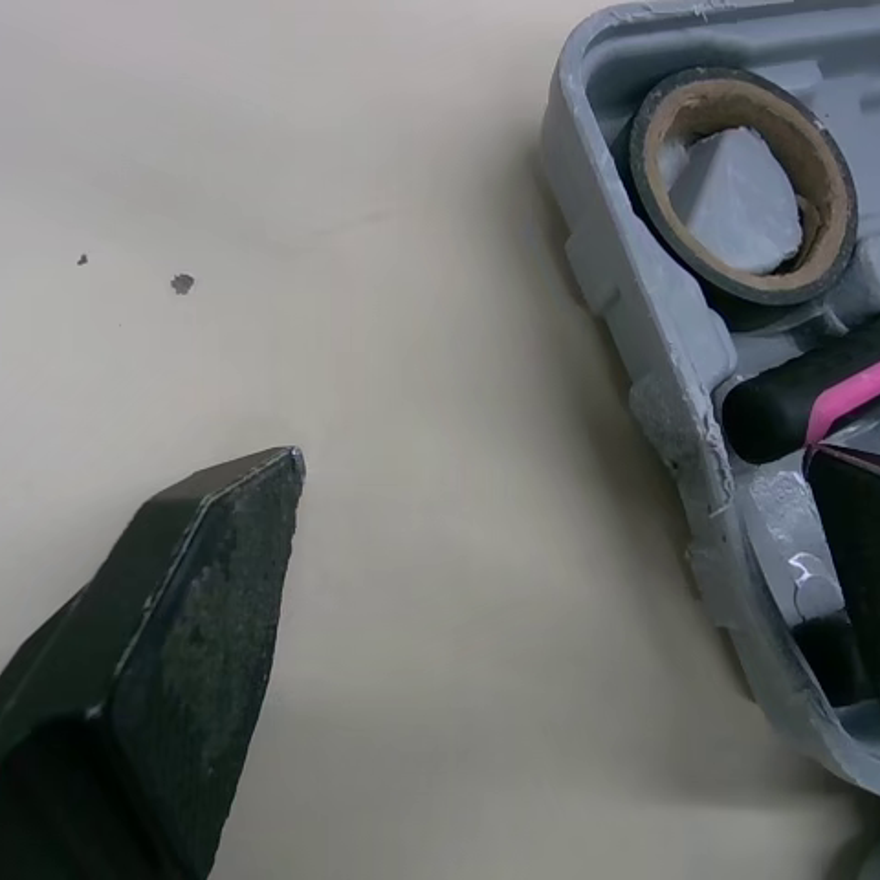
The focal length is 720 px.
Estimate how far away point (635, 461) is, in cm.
11.1
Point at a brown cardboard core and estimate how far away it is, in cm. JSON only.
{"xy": [759, 286], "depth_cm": 10.7}
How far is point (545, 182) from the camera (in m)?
0.12
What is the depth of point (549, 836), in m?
0.10
